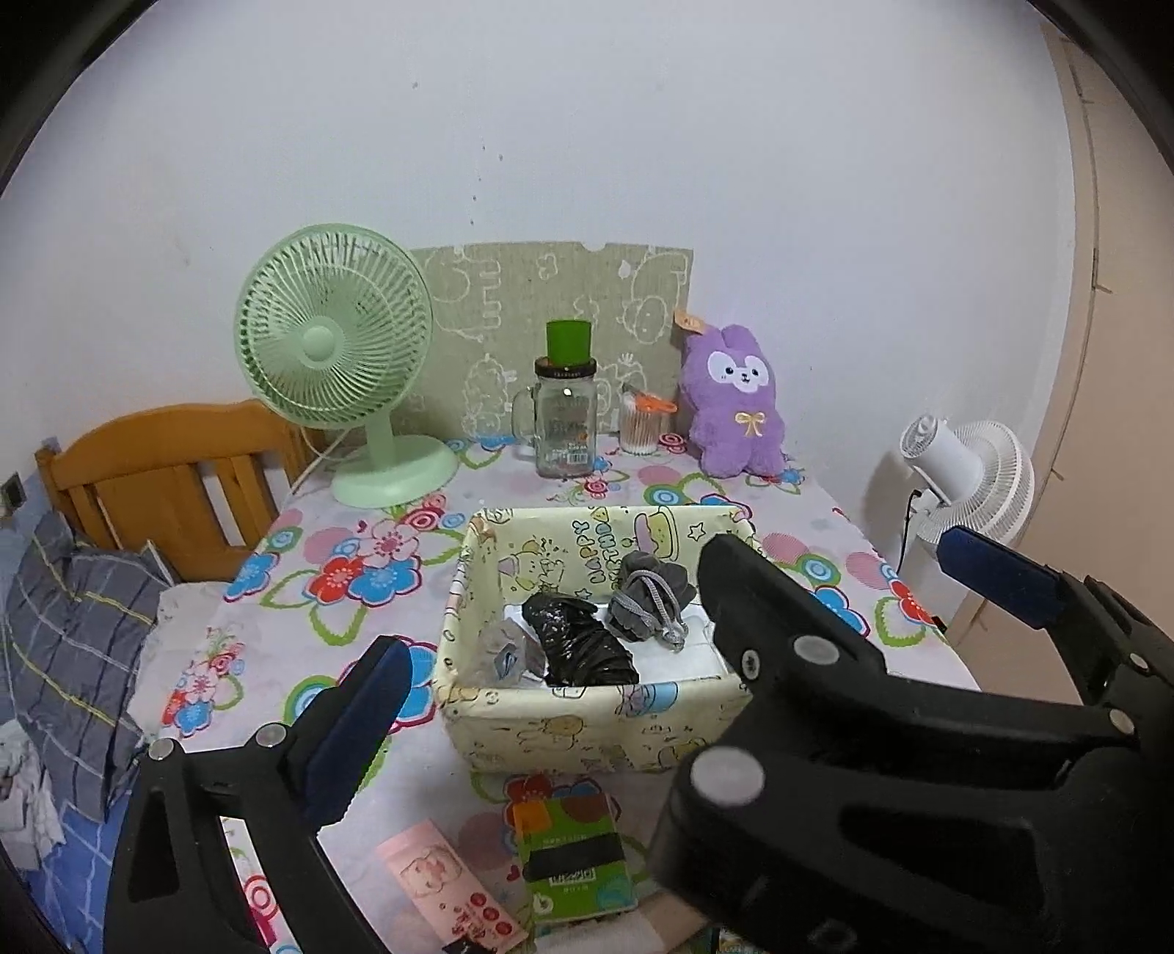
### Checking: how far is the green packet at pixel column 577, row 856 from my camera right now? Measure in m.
0.185 m

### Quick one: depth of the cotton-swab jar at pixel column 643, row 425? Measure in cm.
59.8 cm

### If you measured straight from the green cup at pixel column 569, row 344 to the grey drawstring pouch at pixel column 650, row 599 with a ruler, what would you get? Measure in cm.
31.4 cm

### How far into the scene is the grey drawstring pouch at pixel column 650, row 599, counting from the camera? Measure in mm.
300 mm

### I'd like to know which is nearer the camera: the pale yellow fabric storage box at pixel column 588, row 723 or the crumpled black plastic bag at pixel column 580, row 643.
The pale yellow fabric storage box

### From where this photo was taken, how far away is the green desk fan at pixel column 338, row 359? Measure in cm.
35.8 cm

